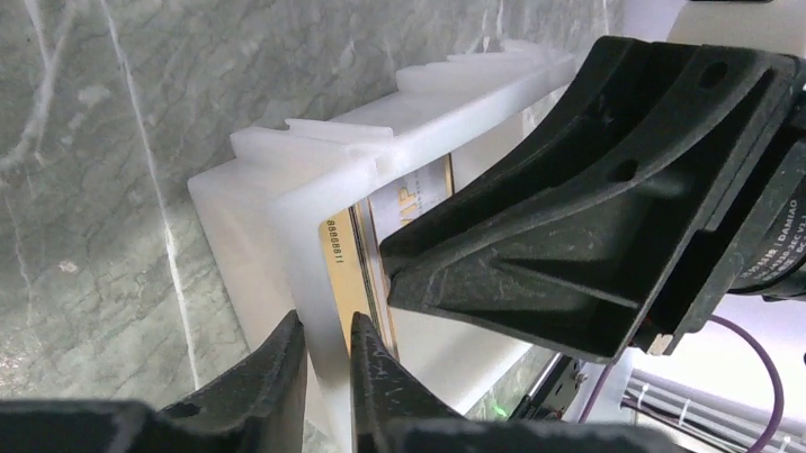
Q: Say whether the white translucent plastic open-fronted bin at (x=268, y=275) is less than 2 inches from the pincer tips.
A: yes
